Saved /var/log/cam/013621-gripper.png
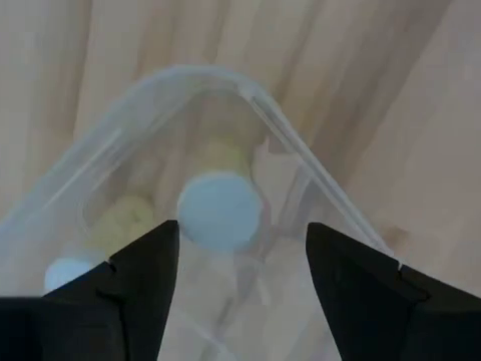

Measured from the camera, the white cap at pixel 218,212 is 10.1cm away.
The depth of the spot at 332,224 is 17.7cm.
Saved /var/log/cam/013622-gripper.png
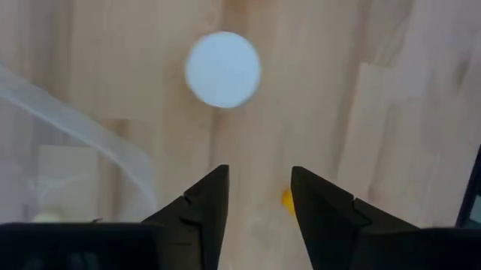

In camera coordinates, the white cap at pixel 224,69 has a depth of 14.9cm.
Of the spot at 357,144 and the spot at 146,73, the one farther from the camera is the spot at 357,144.
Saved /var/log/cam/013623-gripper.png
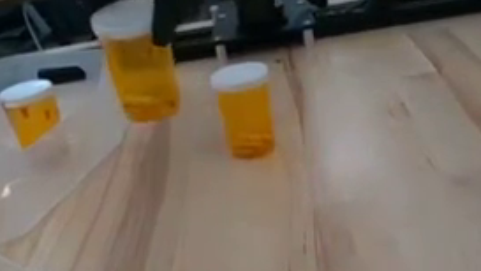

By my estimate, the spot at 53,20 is 339.8cm from the camera.
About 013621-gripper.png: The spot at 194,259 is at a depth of 18.5cm.
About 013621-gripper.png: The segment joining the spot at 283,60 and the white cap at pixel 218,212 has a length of 8.1cm.
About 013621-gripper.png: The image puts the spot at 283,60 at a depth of 14.5cm.
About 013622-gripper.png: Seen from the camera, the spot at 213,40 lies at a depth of 14.4cm.
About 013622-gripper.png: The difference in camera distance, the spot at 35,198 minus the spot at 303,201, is 10.5cm.
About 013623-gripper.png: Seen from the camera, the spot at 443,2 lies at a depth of 71.1cm.
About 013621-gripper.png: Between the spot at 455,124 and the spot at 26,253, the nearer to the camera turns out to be the spot at 455,124.
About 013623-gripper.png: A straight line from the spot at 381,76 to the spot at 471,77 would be 8.6cm long.
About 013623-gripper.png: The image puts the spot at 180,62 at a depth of 74.6cm.
